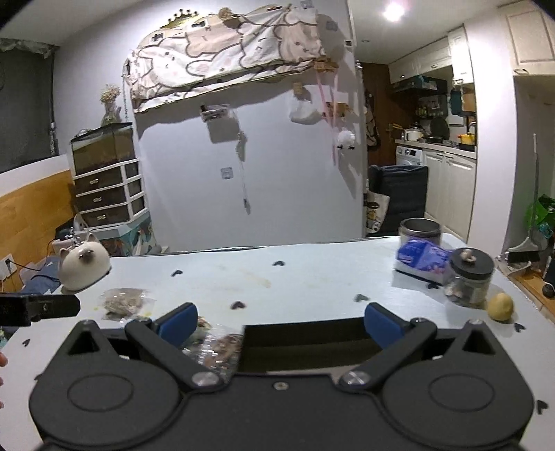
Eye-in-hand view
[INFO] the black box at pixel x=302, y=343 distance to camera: 13.4 inches
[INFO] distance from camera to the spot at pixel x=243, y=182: 49.1 inches
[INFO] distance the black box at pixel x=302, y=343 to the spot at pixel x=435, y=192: 97.4 inches
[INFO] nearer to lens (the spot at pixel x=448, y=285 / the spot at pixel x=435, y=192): The spot at pixel x=448, y=285
